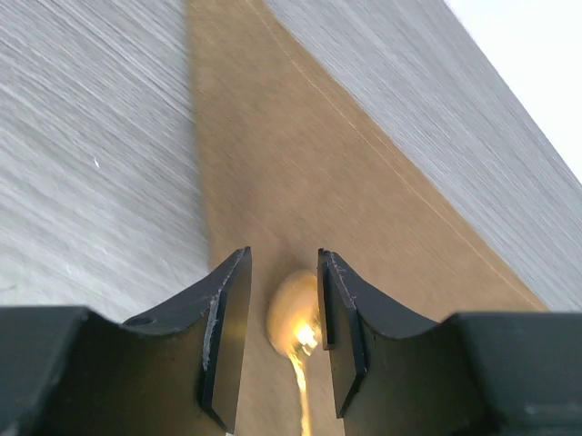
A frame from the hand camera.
Point [275, 245] lies at roughly 23 cm from the camera.
Point [160, 315] lies at roughly 8 cm from the camera.
Point [198, 215] lies at roughly 21 cm from the camera.
Point [476, 82] lies at roughly 30 cm from the camera.
Point [25, 67] lies at roughly 18 cm from the camera.
Point [406, 167] lies at roughly 27 cm from the camera.
